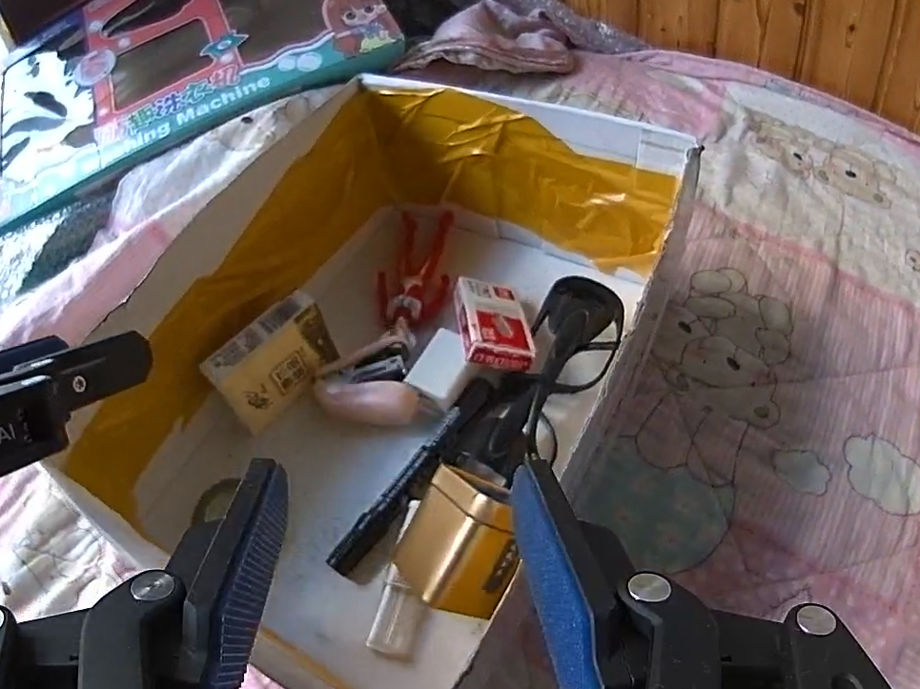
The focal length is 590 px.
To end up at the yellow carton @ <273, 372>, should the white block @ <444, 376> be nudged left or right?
Left.
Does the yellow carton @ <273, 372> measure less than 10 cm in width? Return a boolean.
True
